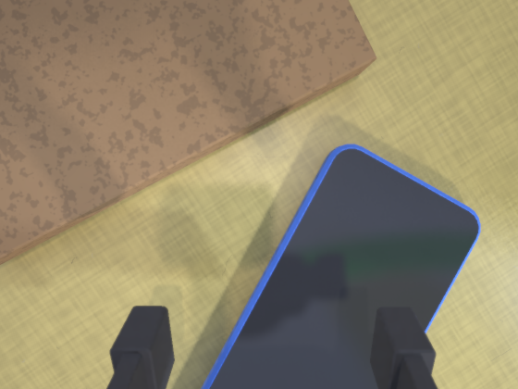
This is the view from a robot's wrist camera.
depth of the phone @ (337, 292)
Measure in centimeters. A rough figure will do. Leave out the unit.
15
With the spot at pixel (178, 61) as zero, what's the depth of the spot at pixel (287, 361) (centimeters)? A rough figure will do. Leave out the unit.
2
How far does the box @ (132, 85) lie from the point of view of this shot (centimeters)? A rough figure will do. Leave out the unit.
13
